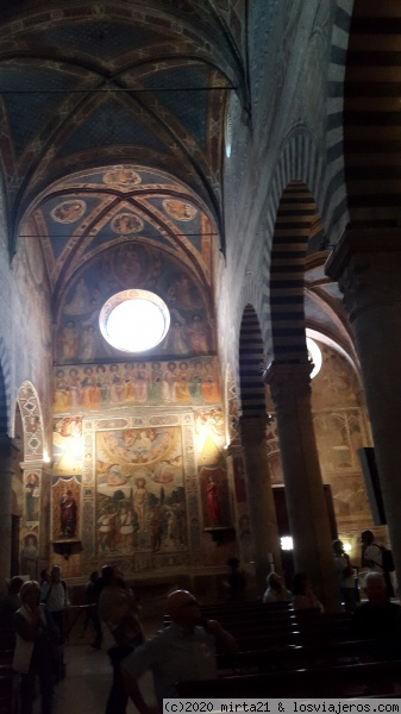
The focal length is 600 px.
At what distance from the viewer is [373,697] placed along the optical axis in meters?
2.58

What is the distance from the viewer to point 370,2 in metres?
4.91

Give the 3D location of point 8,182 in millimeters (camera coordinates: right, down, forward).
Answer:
(-4439, -4040, 13867)

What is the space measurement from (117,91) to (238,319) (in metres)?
5.79

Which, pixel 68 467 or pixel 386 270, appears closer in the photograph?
pixel 386 270

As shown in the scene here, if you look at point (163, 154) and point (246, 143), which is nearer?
point (246, 143)

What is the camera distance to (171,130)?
569 inches

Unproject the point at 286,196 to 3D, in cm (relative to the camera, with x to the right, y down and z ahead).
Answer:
(115, -216, 806)

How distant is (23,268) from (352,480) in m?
11.2

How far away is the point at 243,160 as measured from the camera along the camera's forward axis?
11.4 metres

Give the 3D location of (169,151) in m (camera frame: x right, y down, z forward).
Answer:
(-0.78, -5.15, 15.02)

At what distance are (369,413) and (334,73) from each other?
308 cm

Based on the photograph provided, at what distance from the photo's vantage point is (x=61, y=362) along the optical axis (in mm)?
19016

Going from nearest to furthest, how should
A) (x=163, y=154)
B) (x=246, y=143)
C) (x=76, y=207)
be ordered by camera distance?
(x=246, y=143) → (x=163, y=154) → (x=76, y=207)

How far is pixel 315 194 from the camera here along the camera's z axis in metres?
6.20

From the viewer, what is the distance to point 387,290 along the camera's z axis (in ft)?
17.1

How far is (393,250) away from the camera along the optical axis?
5.30 meters

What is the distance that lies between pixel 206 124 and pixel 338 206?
958 centimetres

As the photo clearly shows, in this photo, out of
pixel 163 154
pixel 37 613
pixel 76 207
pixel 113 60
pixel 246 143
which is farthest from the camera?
pixel 76 207

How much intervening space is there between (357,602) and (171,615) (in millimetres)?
8323

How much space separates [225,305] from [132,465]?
18.7 ft

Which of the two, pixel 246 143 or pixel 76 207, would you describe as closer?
pixel 246 143

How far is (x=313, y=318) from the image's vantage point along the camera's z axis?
62.8ft
